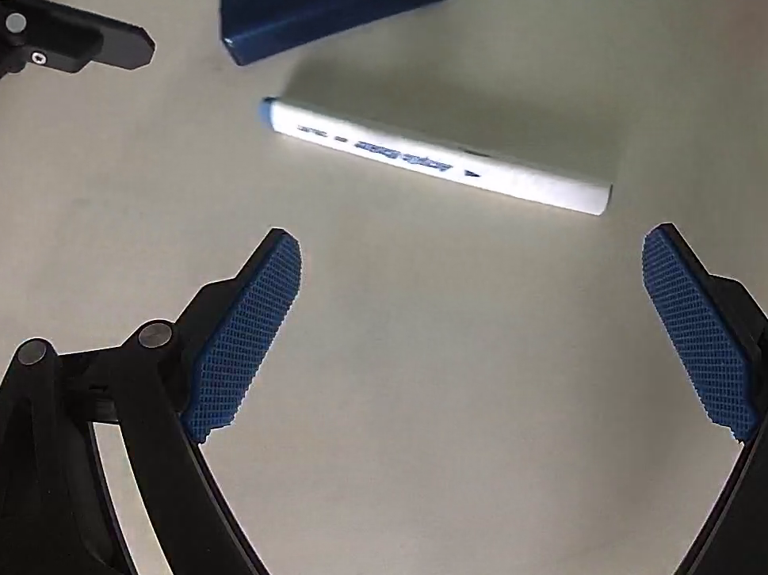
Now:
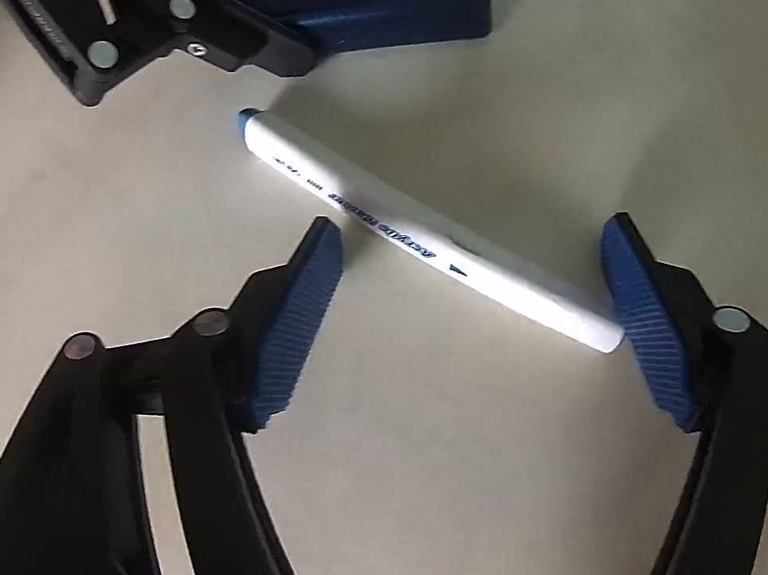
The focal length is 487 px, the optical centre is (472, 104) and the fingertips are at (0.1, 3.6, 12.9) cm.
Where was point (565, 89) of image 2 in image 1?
[524, 26]
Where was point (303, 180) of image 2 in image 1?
[330, 140]
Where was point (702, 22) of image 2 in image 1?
out of view
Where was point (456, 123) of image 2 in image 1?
[443, 67]
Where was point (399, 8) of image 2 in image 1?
out of view
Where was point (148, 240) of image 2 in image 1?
[200, 221]
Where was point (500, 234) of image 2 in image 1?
[499, 146]
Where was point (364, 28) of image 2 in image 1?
[347, 8]
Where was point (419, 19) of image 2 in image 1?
out of view
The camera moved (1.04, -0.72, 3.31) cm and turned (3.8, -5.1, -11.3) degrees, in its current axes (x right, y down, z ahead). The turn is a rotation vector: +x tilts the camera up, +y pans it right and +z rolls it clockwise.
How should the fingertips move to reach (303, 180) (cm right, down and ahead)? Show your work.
Match in image 1: (330, 140)
Lens distortion: small
Without the rotation = (330, 140) rotated by (-3.8, 5.1, 11.3) degrees = (368, 147)
Parallax in x = 368 - 303 = 65 px
Pixels from centre = 368 - 472 = -104 px
Depth = (focal length × move right - pixels from centre × move ahead) / parallax = (487 × 1.04 - (-104) × 3.31) / 65 = (506.48 - (-344.24)) / 65 = 850.72 / 65 = 13.1 cm
Right of the camera ≈ -4.8 cm
Down from the camera ≈ 2.2 cm
From the fingertips = (right, down, depth) - fingertips = (-4.8, 2.2, 13.1) - (0.1, 3.6, 12.9) = (-4.9, -1.4, 0.2) cm
Would closing now pinch that exact spot? maybe
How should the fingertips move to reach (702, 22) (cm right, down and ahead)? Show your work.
Match in image 1: out of view, so can't triangulate
Depth ≈ 16.0 cm
Right of the camera ≈ 8.3 cm
Down from the camera ≈ -3.0 cm
From the fingertips = (right, down, depth) - fingertips = (8.3, -3.0, 16.0) - (0.1, 3.6, 12.9) = (8.2, -6.6, 3.1) cm
Would closing now pinch that exact spot? no
